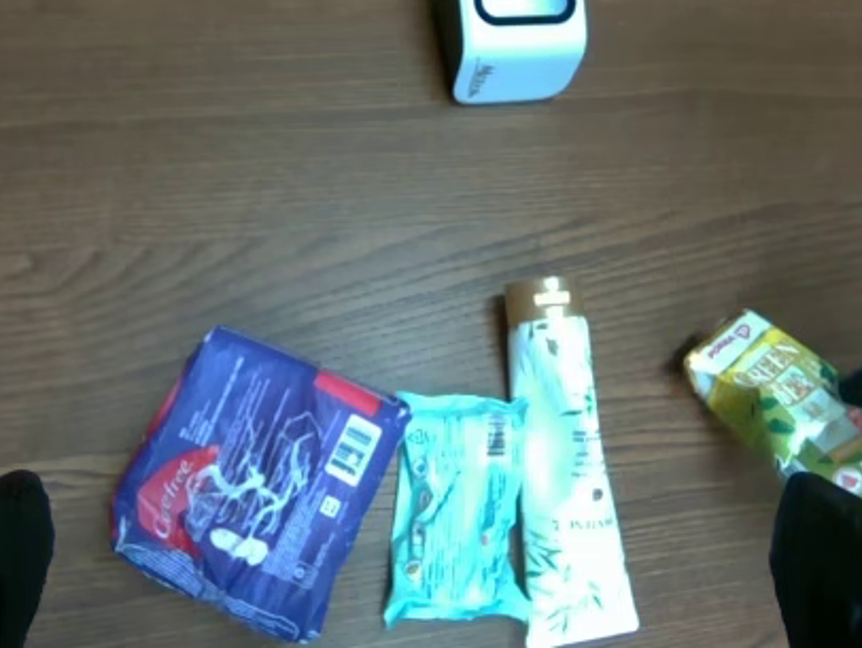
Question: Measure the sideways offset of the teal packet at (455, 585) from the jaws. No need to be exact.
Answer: right by 3 cm

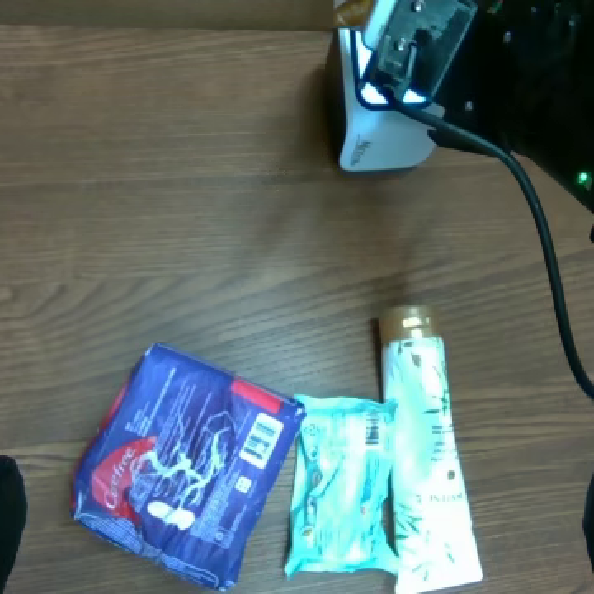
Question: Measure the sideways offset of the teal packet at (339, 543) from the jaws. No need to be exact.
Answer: right by 3 cm

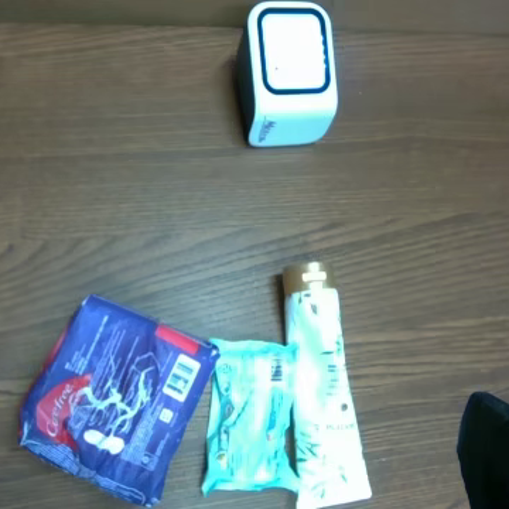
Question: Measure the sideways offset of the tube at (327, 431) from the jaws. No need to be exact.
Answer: right by 10 cm

